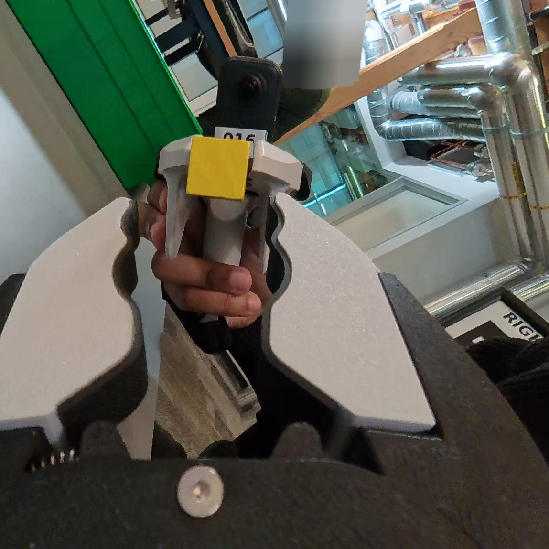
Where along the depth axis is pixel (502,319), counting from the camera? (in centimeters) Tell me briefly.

Pixel (502,319) lies at roughly 85.8 centimeters from the camera.

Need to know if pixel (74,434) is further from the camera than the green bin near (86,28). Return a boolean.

false

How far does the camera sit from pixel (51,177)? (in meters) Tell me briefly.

The distance between the lens and pixel (51,177) is 0.236 meters.

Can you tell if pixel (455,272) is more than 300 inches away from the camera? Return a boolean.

false

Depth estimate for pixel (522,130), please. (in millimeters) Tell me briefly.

The range from the camera to pixel (522,130) is 2497 millimeters.

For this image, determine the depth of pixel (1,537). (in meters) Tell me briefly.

From the lens, pixel (1,537) is about 0.045 meters away.

